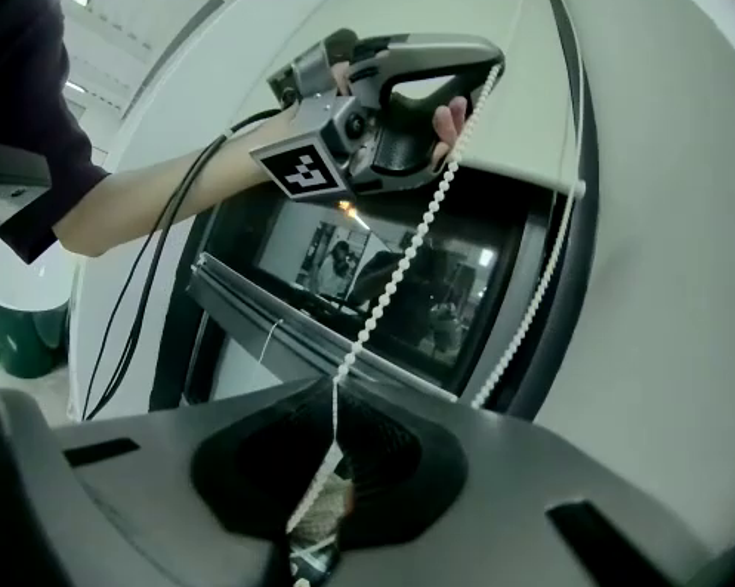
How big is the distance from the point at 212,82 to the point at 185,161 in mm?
503

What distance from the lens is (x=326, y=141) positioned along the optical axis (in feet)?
0.411

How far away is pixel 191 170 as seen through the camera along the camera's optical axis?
16.3 centimetres

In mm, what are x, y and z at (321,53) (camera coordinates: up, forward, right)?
(186, 114, -29)

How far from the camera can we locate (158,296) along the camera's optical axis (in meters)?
0.475

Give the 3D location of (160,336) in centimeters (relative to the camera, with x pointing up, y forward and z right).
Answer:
(-15.4, 51.1, -61.5)

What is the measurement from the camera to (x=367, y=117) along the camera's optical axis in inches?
5.39

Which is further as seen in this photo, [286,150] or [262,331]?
[262,331]

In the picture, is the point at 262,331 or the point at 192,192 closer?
the point at 192,192

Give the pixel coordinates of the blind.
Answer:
(450, 2)

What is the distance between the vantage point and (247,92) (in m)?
0.434

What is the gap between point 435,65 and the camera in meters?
0.108

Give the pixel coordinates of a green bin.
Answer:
(22, 326)

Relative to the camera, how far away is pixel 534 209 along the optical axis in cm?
25.8

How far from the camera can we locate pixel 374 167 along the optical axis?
0.144 m

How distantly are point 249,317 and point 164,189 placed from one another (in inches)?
15.13

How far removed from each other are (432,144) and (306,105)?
97 millimetres

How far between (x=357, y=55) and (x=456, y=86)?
0.079 meters
